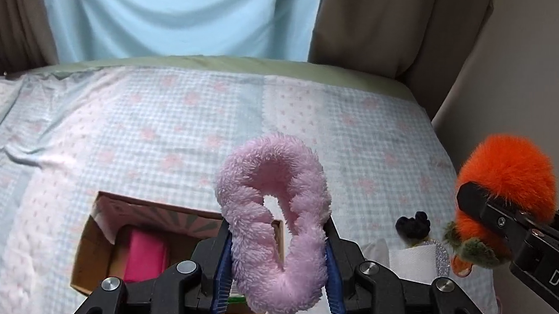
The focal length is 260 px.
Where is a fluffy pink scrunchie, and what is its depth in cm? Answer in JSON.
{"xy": [277, 164], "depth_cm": 10.4}
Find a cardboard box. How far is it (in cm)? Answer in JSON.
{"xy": [99, 257], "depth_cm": 33.5}
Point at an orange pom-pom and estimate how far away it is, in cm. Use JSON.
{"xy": [499, 161], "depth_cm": 9.8}
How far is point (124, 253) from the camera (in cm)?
38.4
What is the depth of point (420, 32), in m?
0.72
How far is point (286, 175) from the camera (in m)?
0.10
